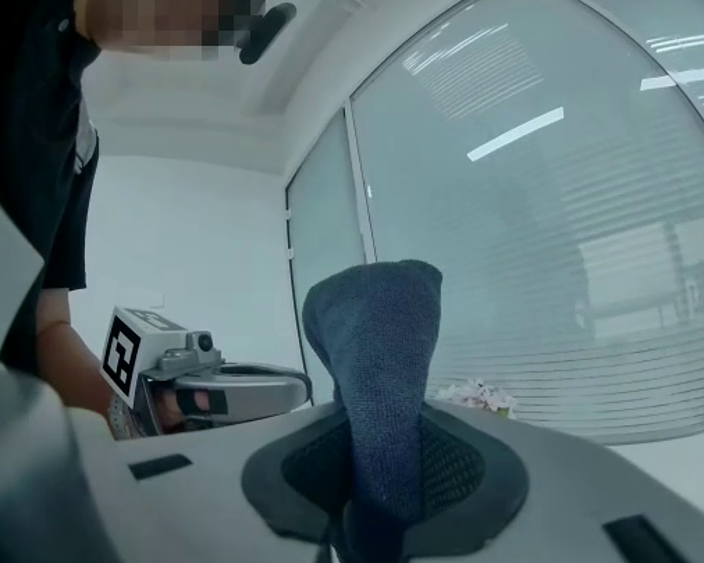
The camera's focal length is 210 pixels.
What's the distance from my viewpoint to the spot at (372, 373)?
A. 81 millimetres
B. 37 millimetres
A
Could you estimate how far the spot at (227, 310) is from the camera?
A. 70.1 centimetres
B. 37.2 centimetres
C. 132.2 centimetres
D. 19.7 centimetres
C
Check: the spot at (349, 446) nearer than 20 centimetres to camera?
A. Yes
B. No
A
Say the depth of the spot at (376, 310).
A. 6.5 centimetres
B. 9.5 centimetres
B
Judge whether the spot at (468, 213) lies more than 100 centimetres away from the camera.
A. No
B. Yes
A
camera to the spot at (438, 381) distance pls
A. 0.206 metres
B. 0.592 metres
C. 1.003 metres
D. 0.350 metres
B
